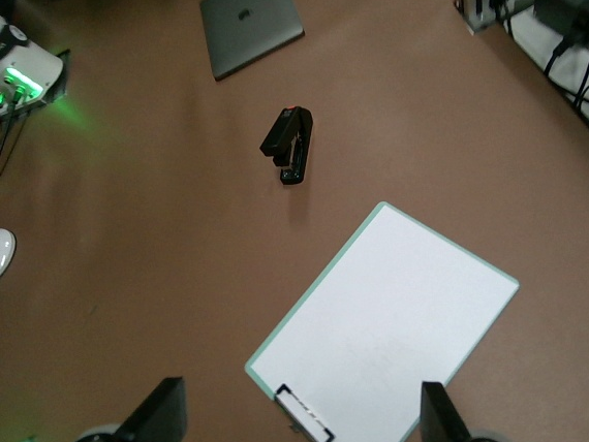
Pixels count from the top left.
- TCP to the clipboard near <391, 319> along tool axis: 13.4 inches
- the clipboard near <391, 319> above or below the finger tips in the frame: above
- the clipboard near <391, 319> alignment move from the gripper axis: 3.5 inches to the right; 3.0 inches down
